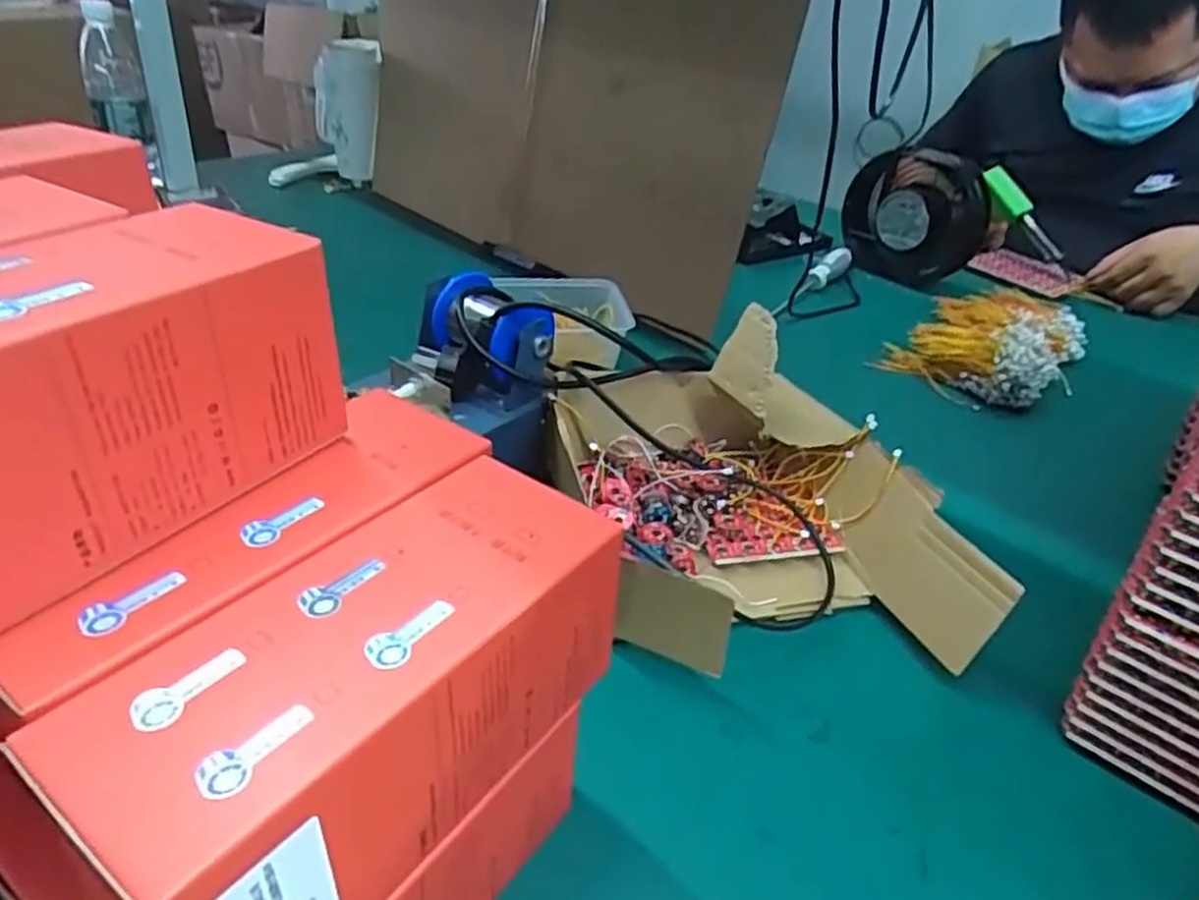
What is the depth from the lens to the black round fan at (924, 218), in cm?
95.9
